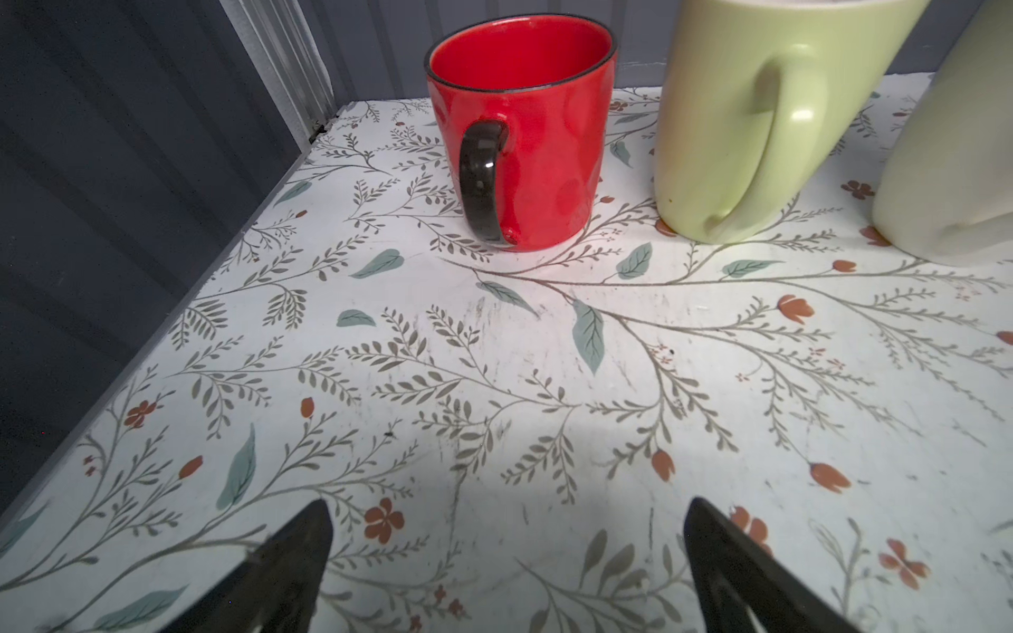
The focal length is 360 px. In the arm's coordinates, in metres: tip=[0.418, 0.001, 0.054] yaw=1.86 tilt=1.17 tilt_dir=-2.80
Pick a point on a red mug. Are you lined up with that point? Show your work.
Red mug: at (521, 137)
Going straight down, the gripper lands at: (517, 550)
Gap right in the image ≈ 0.012 m
Gap up in the image ≈ 0.129 m
Image right, in the arm's axes = (cos(yaw), sin(yaw)) = (cos(1.86), sin(1.86)) = (-0.285, 0.958)
Image up, in the arm's axes = (-sin(yaw), cos(yaw)) = (-0.958, -0.285)
Move = gap right × image right + gap up × image up = 0.012 × (-0.285, 0.958) + 0.129 × (-0.958, -0.285) = (-0.127, -0.025) m
New position = tip + move = (0.418, 0.001) + (-0.127, -0.025) = (0.291, -0.024) m
Length of the move = √((-0.127)² + (-0.025)²) = 0.129 m
Lined up (within 0.02 m)? 0.129 ≥ 0.02, so no
